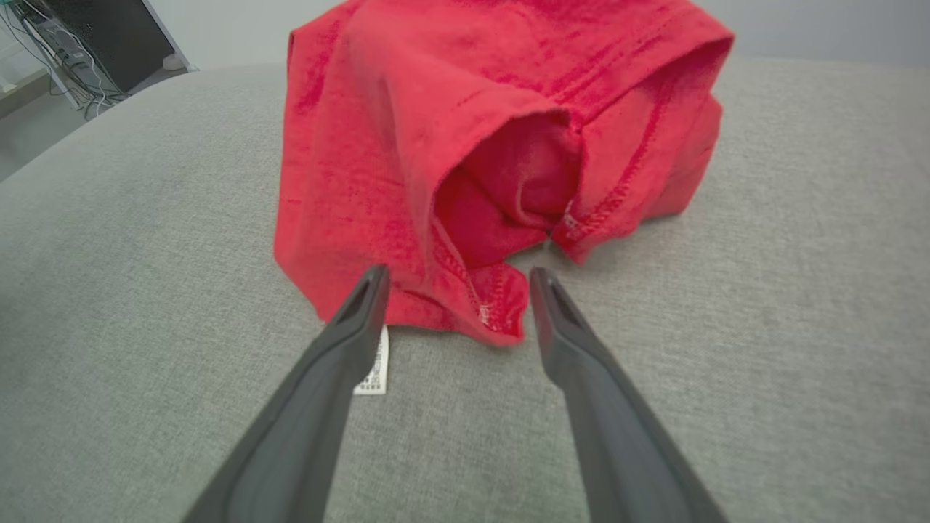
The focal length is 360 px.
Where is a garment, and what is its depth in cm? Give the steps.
Pixel: (501, 312)
Opposite edges: (281, 172), (704, 172)
Apparent span = 704 - 281 = 423 px
True span ≈ 17.8 cm
Distance = focal length × true span / apparent span = 360 × 17.8 / 423 = 15.1 cm
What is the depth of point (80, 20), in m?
1.275
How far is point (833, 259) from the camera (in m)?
0.143
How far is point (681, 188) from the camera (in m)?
0.150
